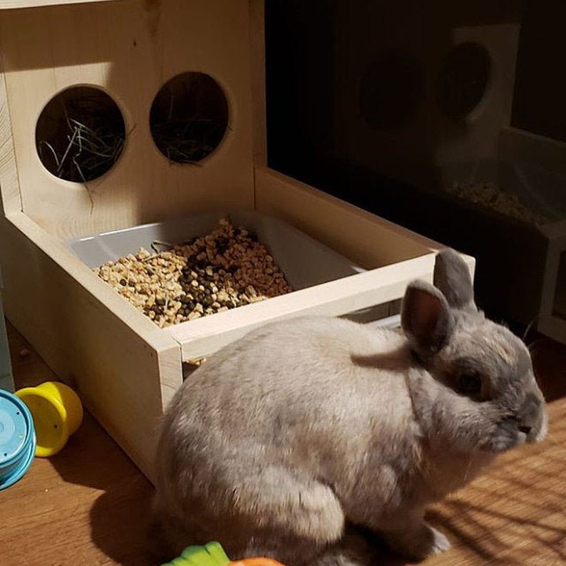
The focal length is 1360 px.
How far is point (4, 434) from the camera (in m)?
1.056
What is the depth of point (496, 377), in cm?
91.1
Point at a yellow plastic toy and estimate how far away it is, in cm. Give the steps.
Position in the image: (52, 415)
Opposite edges: (48, 381), (56, 453)
Apparent size = √((56 - 48)² + (453 - 381)²) = 72 px
Actual size ≈ 5.8 cm
Depth = focal length · actual size / apparent size = 1360 · 5.8 / 72 = 109.6 cm
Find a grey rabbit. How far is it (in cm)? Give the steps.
Position in the image: (343, 428)
Opposite edges: (155, 505), (528, 354)
Apparent size = √((528 - 155)² + (505 - 354)²) = 402 px
Actual size ≈ 27.4 cm
Depth = focal length · actual size / apparent size = 1360 · 27.4 / 402 = 92.7 cm
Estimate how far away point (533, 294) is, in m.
1.198
